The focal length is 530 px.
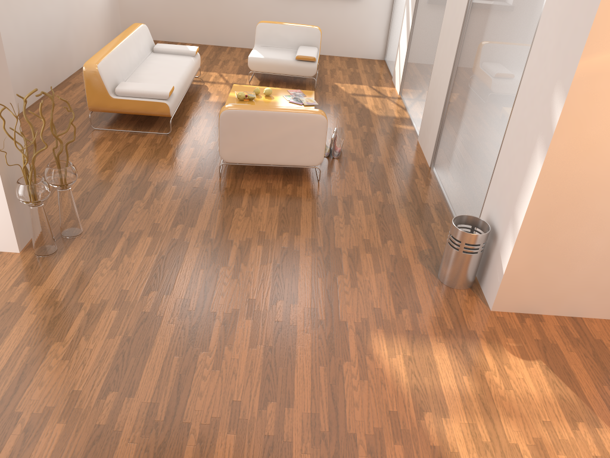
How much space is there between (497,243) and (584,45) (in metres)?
1.32

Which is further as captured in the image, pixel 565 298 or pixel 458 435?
pixel 565 298

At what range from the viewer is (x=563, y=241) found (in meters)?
3.16

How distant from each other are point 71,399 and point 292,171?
9.52 feet

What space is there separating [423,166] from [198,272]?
2.74m

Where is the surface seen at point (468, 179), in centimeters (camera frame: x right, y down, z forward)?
(128, -39, 414)

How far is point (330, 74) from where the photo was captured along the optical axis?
7.75 meters

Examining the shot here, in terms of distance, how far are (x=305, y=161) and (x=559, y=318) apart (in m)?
2.35

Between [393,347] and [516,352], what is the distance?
745 millimetres

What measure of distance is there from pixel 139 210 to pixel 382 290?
1.99 metres

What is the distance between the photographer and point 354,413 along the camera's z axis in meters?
2.67

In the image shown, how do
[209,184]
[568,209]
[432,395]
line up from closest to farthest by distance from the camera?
[432,395]
[568,209]
[209,184]

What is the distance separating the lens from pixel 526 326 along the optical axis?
335 cm

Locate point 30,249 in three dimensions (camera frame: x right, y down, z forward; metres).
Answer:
(-1.87, 0.14, 3.60)

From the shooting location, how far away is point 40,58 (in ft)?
19.4

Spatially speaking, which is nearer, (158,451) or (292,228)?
(158,451)

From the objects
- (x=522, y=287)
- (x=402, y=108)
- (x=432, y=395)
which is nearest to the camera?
(x=432, y=395)

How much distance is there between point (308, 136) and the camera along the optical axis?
451 cm

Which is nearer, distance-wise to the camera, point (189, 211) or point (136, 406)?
point (136, 406)

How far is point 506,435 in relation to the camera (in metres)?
2.63

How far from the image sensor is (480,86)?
4030 millimetres

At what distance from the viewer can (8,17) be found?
5209mm

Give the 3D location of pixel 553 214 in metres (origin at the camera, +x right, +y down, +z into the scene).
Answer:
(1.44, -0.08, 3.06)
